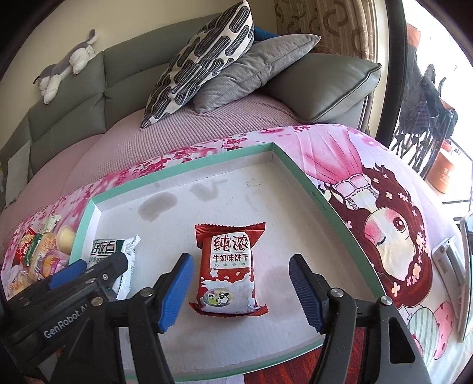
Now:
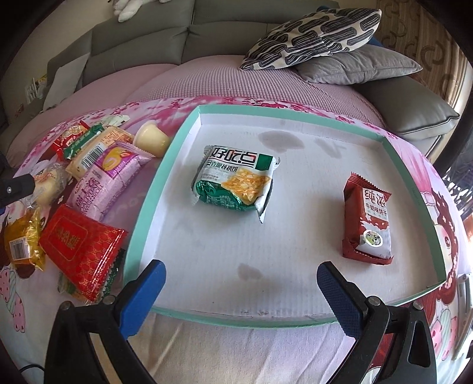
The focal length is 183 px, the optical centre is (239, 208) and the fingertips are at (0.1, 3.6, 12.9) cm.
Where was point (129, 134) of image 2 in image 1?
[56, 239]
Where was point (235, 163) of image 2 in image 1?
[103, 255]
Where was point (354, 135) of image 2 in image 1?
[234, 160]
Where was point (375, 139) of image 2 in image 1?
[262, 151]
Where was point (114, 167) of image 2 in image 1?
[49, 273]
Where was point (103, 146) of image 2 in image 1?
[43, 255]
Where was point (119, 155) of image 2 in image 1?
[49, 263]
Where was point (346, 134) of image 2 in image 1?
[224, 164]
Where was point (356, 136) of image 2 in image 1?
[237, 160]
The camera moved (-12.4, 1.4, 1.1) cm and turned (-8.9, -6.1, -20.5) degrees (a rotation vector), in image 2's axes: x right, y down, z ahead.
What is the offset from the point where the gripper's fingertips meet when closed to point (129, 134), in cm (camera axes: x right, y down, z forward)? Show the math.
Same point in image 1: (56, 239)
Lens distortion: too large to triangulate
Depth by eye ≈ 20.2 cm
Right of the camera ≈ -15.3 cm
Down from the camera ≈ -10.2 cm
From the fingertips = (right, down, depth) − fingertips = (-15.3, -10.2, 20.2) − (0.1, 3.6, 12.9) = (-15.4, -13.8, 7.3) cm
If I closed now, would that point be between the fingertips? no
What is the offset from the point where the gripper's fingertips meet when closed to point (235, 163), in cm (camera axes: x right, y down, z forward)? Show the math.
Same point in image 1: (103, 255)
Lens distortion: too large to triangulate
Depth by eye ≈ 14.9 cm
Right of the camera ≈ -0.4 cm
Down from the camera ≈ -3.8 cm
From the fingertips = (right, down, depth) − fingertips = (-0.4, -3.8, 14.9) − (0.1, 3.6, 12.9) = (-0.5, -7.4, 2.0) cm
If I closed now, would that point be between the fingertips? no
